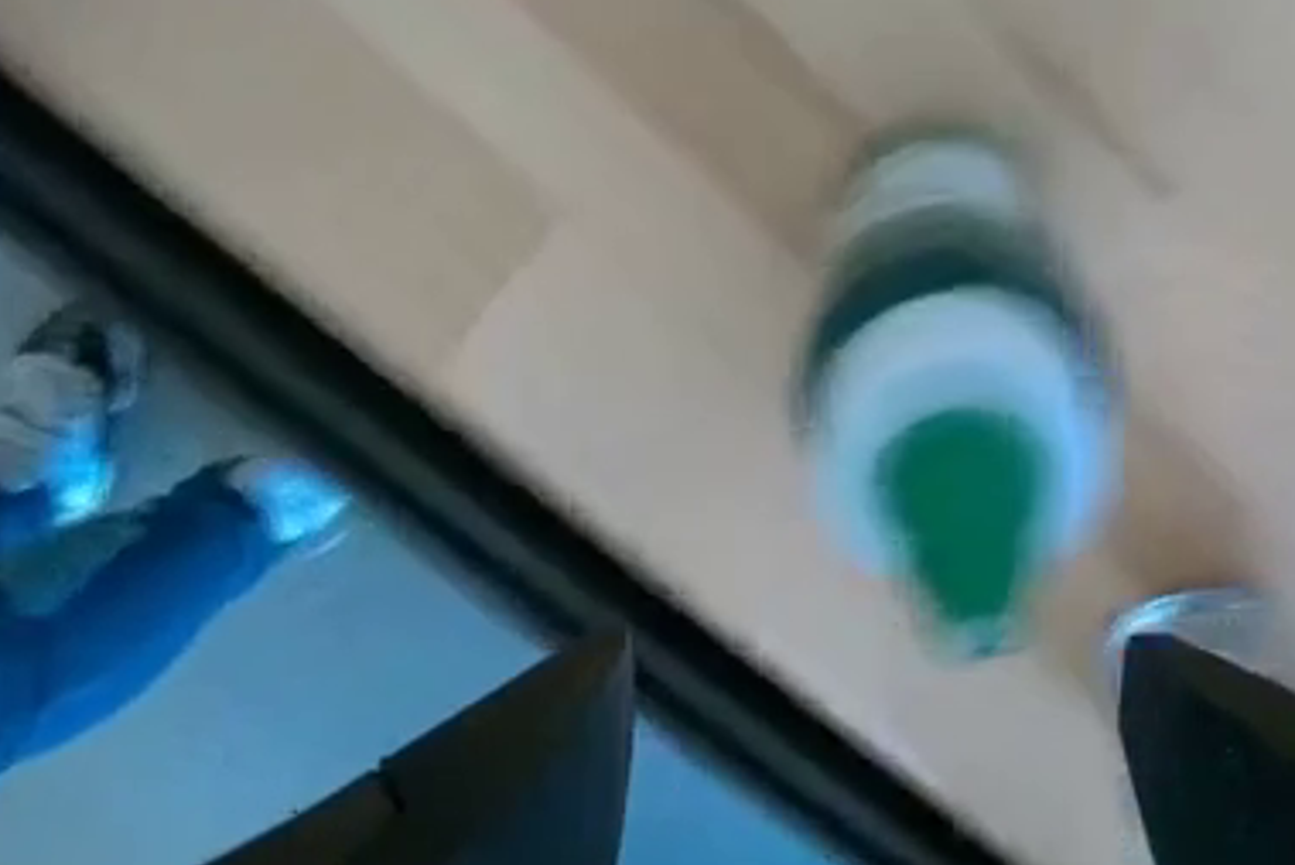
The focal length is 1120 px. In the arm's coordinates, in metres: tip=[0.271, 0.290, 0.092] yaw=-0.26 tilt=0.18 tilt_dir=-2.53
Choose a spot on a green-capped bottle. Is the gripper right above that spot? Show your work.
Green-capped bottle: pixel (944, 429)
Where the gripper would land: (911, 321)
Error right in the image: about 0.003 m
Error up in the image: about 0.025 m (measured parallel to the ground, though from here the point appears below the landing spot)
Image right, in the arm's axes = (cos(yaw), sin(yaw)) = (cos(-0.26), sin(-0.26)) = (0.966, -0.257)
Image up, in the arm's axes = (-sin(yaw), cos(yaw)) = (0.257, 0.966)
Move = error right * image right + error up * image up = 0.003 * (0.966, -0.257) + 0.025 * (0.257, 0.966) = (0.009, 0.023) m
Goal = tip + move = (0.271, 0.290) + (0.009, 0.023) = (0.280, 0.313) m
Length of the move = sqrt(0.009^2 + 0.023^2) = 0.025 m
Lined up (within 0.02 m)? 0.025 >= 0.02, so no
